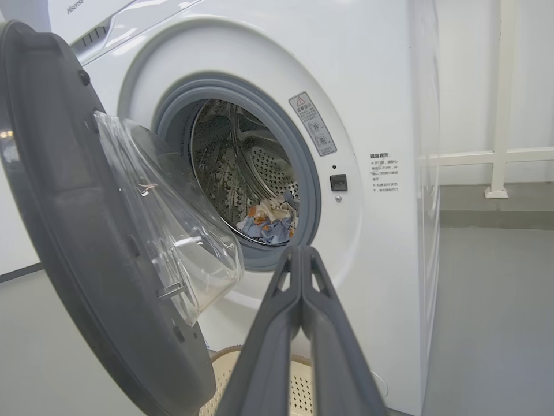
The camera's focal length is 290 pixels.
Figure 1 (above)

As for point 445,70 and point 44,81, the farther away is point 445,70.
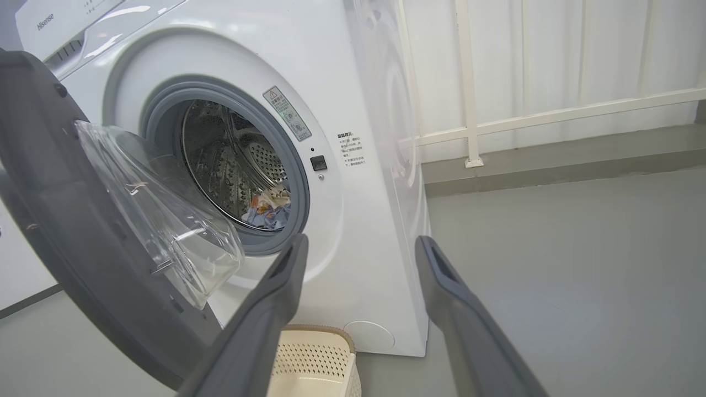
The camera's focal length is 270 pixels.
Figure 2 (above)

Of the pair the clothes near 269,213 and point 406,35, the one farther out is point 406,35.
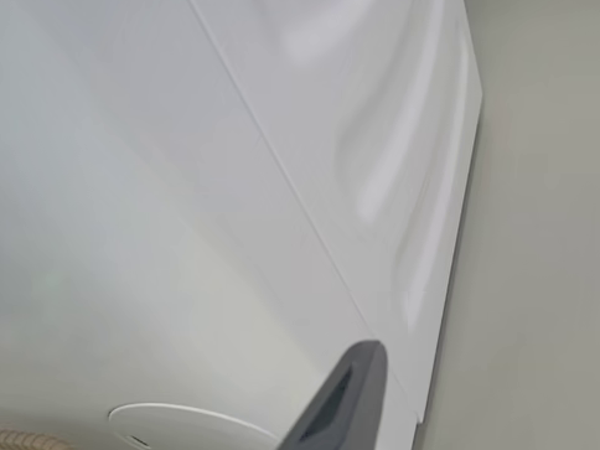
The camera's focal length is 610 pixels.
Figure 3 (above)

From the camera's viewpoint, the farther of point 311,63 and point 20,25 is point 311,63.
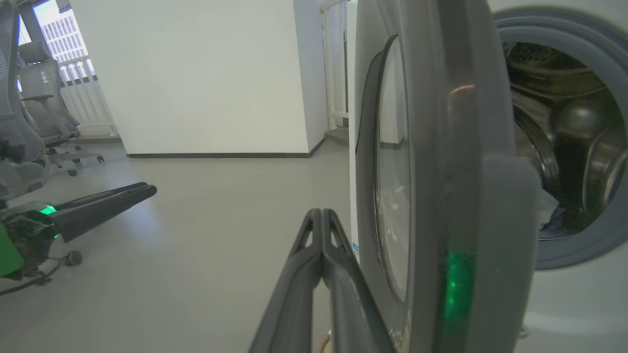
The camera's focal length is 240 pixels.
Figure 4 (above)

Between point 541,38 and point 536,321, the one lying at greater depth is point 536,321.
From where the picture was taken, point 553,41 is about 0.230 m away.
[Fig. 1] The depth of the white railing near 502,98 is 0.823 m.
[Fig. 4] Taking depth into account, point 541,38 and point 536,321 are 0.347 m apart.
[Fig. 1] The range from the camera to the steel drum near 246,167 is 0.799 m.
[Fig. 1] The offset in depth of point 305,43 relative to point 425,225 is -0.056 m.
